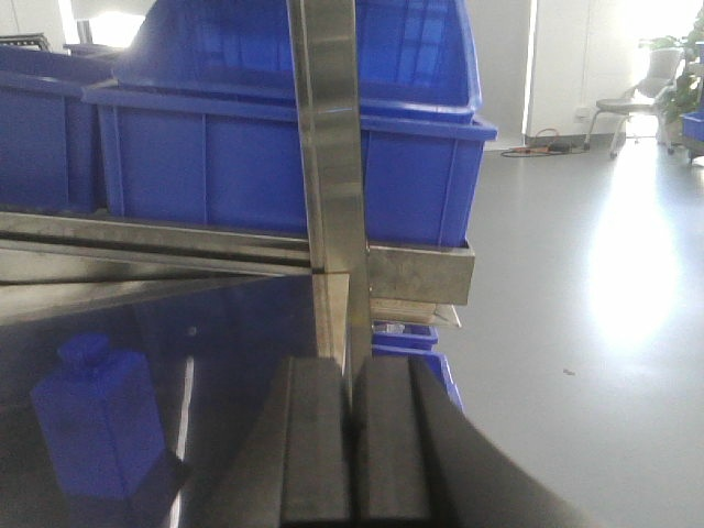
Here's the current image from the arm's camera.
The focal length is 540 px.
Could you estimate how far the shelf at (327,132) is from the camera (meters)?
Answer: It's 0.541 m away.
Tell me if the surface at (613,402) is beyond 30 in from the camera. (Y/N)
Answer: Y
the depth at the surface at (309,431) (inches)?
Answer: Maybe 3.5 in.
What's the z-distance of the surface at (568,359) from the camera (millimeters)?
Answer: About 1602 mm.
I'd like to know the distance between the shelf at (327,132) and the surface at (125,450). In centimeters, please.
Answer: Around 34.3 cm, point to point.
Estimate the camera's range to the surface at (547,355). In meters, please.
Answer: Its depth is about 1.616 m.
